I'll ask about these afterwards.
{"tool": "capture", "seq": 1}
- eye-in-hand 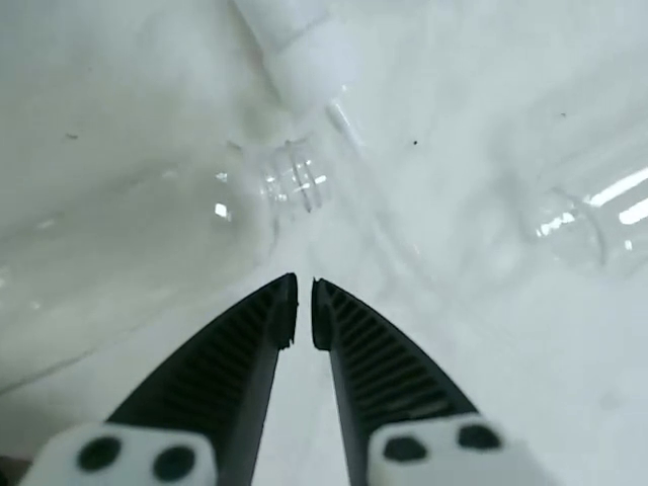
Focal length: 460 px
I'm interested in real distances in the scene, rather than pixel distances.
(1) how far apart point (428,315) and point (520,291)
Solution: ~3.7 cm.
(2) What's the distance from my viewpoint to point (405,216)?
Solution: ~15.6 cm.
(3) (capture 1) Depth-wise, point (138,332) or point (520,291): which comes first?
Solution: Point (138,332).
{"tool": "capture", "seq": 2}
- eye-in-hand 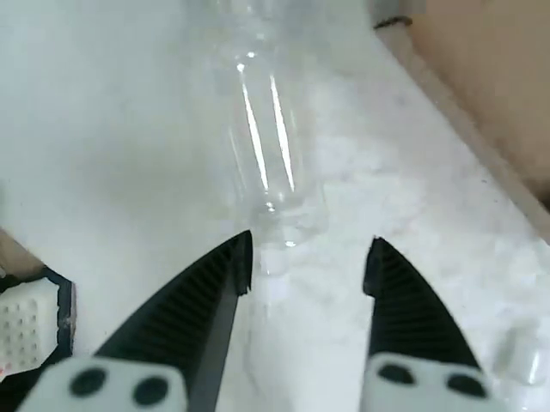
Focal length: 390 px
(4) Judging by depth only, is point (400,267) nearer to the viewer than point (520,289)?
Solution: Yes.
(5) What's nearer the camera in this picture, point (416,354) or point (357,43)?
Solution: Point (416,354).
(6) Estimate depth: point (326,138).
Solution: ~19.2 cm.
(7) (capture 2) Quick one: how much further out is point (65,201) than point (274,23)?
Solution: ~3.4 cm.
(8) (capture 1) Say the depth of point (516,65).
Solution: ~15.2 cm.
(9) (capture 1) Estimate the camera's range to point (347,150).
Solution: ~14.7 cm.
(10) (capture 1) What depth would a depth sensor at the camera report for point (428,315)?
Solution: ~16.7 cm.
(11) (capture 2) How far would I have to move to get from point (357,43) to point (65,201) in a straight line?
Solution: ~16.7 cm.
